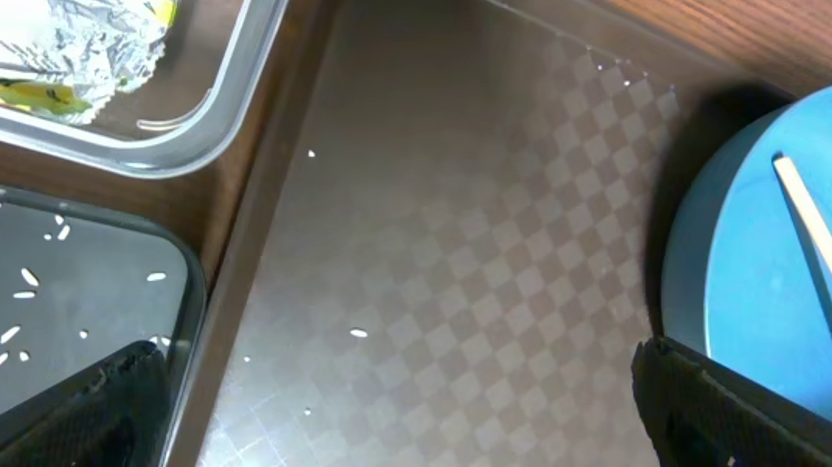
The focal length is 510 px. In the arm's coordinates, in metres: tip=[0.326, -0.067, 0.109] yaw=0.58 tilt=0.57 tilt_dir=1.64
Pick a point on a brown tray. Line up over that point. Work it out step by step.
Brown tray: pixel (502, 124)
Where the gripper would land: (308, 281)
Error right in the picture ≈ 0.087 m
Error up in the picture ≈ 0.069 m
Picture right, in the arm's axes = (cos(yaw), sin(yaw)) = (cos(0.58), sin(0.58)) = (0.836, 0.548)
Picture up, in the arm's axes = (-sin(yaw), cos(yaw)) = (-0.548, 0.836)
Move = error right × picture right + error up × picture up = 0.087 × (0.836, 0.548) + 0.069 × (-0.548, 0.836) = (0.035, 0.105) m
New position = tip + move = (0.326, -0.067) + (0.035, 0.105) = (0.361, 0.038) m
Distance to move = √(0.035² + 0.105²) = 0.111 m
Lined up already (within 0.02 m)? 0.111 ≥ 0.02, so no
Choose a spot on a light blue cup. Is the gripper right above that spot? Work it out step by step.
Light blue cup: pixel (753, 311)
Where the gripper would land: (308, 281)
Error right in the picture ≈ 0.235 m
Error up in the picture ≈ -0.024 m
Picture right, in the arm's axes = (cos(yaw), sin(yaw)) = (cos(0.58), sin(0.58)) = (0.836, 0.548)
Picture up, in the arm's axes = (-sin(yaw), cos(yaw)) = (-0.548, 0.836)
Move = error right × picture right + error up × picture up = 0.235 × (0.836, 0.548) + (-0.024) × (-0.548, 0.836) = (0.210, 0.109) m
New position = tip + move = (0.326, -0.067) + (0.210, 0.109) = (0.536, 0.042) m
Distance to move = √(0.210² + 0.109²) = 0.237 m
Lined up (within 0.02 m)? 0.237 ≥ 0.02, so no
